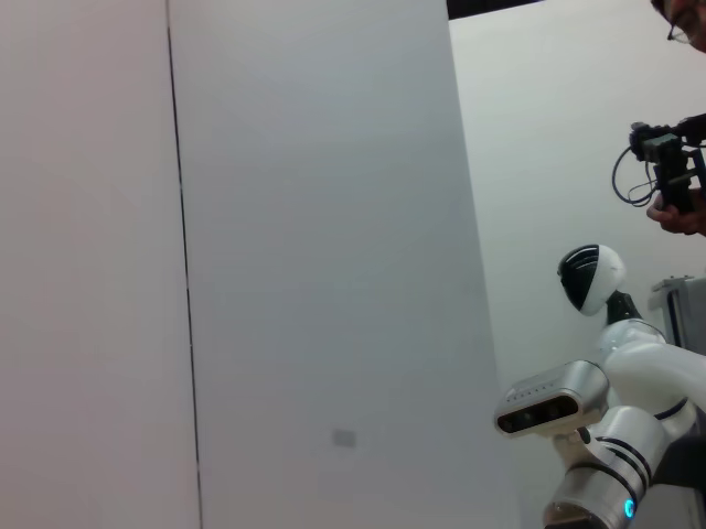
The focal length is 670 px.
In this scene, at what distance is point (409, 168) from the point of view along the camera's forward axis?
2.914ft

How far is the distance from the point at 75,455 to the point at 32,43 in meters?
0.404

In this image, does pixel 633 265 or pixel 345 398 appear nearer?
pixel 345 398

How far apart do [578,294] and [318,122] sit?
132.3cm

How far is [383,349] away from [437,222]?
0.179 m

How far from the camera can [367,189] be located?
2.934 ft

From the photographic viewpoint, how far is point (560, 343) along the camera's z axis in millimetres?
2217

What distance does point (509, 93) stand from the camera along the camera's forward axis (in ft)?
7.809

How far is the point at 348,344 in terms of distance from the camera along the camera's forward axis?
2.834 feet

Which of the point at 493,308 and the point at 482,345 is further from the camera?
the point at 493,308

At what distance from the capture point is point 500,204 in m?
2.327

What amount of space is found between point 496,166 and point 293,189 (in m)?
1.573

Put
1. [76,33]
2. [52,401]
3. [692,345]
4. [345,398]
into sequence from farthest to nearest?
[692,345]
[345,398]
[76,33]
[52,401]

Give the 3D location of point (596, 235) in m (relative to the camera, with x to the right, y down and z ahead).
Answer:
(0.830, -0.107, 2.243)

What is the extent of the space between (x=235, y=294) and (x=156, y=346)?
13.4 centimetres

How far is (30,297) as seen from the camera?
609mm

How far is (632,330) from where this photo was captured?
5.848 ft

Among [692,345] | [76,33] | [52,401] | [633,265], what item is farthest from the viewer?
[633,265]

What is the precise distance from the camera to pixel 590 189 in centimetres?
226.9

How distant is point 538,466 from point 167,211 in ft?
5.609

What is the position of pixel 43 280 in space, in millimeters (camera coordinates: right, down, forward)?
(-280, 12, 630)

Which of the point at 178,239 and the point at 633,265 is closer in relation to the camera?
the point at 178,239

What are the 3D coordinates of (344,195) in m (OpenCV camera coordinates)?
(-0.001, -0.096, 0.899)
